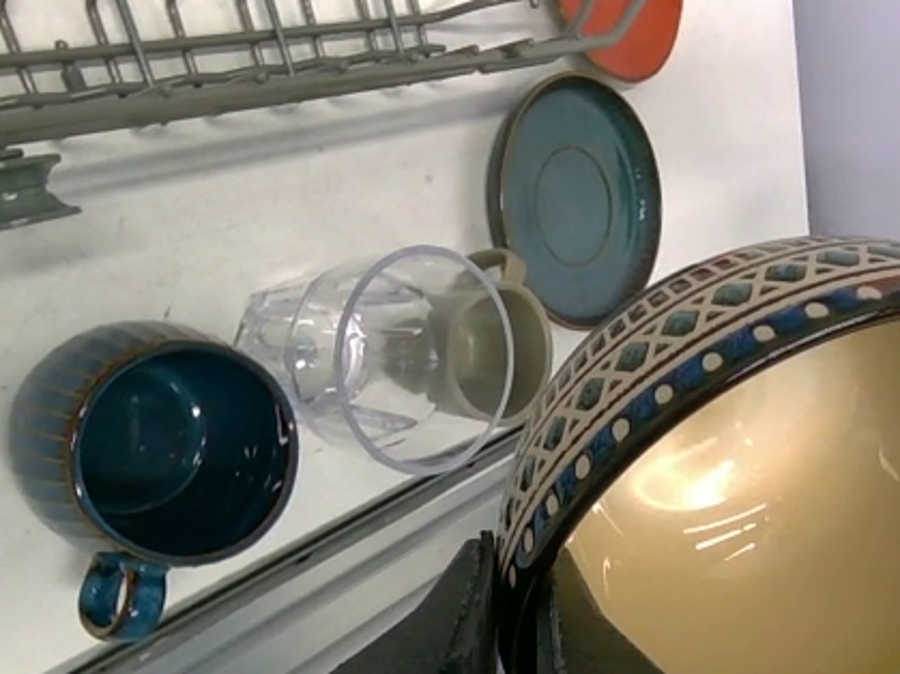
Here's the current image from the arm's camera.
Tell me the width of the blue mug in the real world. Answer in m. Number only. 0.087
depth from camera for the dish rack
Answer in m. Number only. 0.298
Where along the depth axis is the blue mug, counting from the camera, in m? Number only. 0.317
